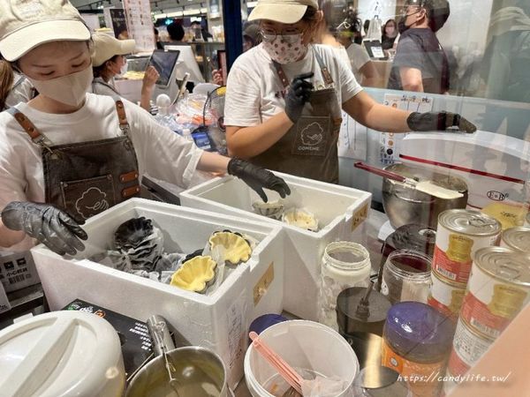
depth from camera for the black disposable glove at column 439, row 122 about 1.37 meters
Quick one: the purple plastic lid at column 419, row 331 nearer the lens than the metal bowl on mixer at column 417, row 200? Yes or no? yes
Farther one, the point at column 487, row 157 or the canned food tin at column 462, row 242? the point at column 487, row 157
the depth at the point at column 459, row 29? about 1.31 meters
